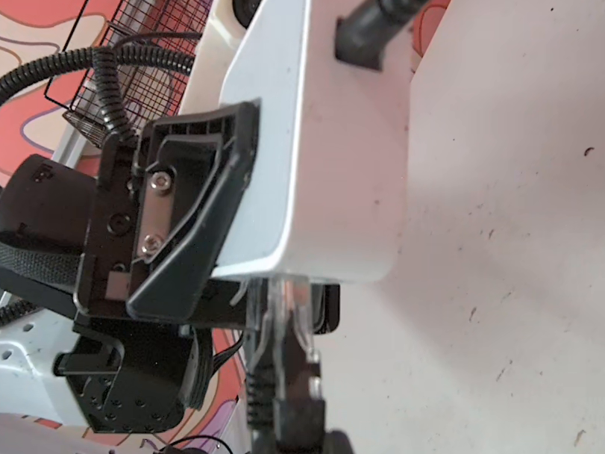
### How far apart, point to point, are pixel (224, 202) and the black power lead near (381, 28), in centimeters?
6.3 centimeters

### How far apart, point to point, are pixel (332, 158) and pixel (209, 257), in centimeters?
6.8 centimeters

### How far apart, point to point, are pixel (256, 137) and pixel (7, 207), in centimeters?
17.0 centimeters

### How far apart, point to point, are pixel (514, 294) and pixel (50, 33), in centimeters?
61.8 centimeters

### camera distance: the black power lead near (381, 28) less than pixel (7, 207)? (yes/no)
yes

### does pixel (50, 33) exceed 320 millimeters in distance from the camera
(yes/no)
yes

